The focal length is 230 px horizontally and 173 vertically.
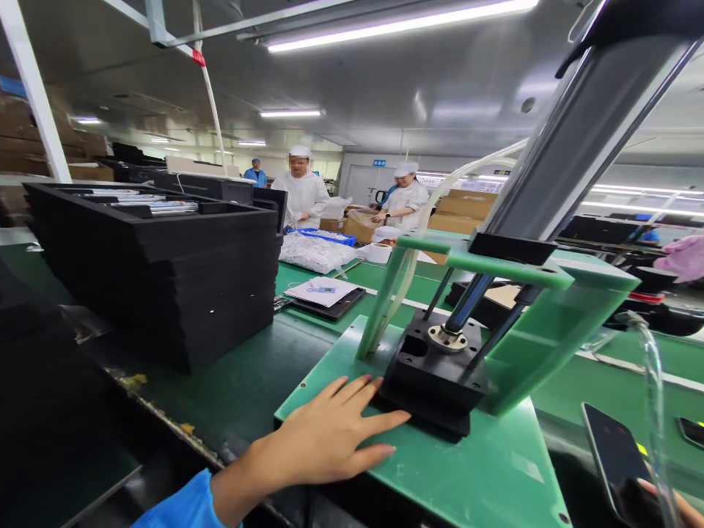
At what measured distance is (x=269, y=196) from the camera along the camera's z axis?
114.9 cm

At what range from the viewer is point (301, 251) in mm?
996

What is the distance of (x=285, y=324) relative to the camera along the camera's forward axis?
59.2 cm

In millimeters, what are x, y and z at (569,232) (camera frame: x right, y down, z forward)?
(4880, -948, 5580)

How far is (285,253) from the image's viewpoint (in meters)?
1.00

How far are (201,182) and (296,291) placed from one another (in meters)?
0.81

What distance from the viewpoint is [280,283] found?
0.79 metres

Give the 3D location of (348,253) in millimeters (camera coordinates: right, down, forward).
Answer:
(-22, -66, 1102)

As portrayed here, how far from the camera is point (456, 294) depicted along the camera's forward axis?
0.87 meters

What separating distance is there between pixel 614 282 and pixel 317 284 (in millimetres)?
682

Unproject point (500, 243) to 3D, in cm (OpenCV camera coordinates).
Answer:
(13.6, -2.5, 22.4)

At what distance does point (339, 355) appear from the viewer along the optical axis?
38.2cm

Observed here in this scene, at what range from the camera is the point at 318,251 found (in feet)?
3.27

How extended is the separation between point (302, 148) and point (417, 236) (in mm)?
1724

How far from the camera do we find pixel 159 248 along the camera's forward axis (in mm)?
262
